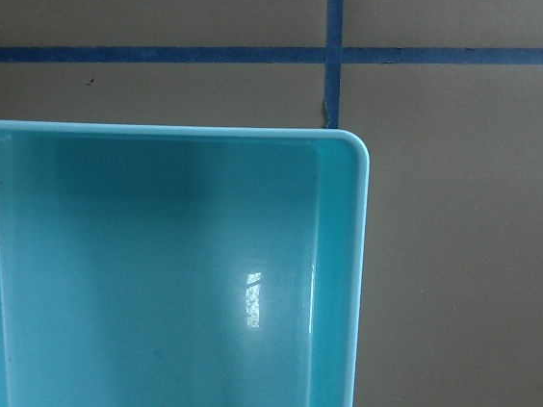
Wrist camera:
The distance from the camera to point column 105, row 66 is 0.295 m.
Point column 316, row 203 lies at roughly 0.307 m from the camera.
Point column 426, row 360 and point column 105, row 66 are 0.306 m apart.
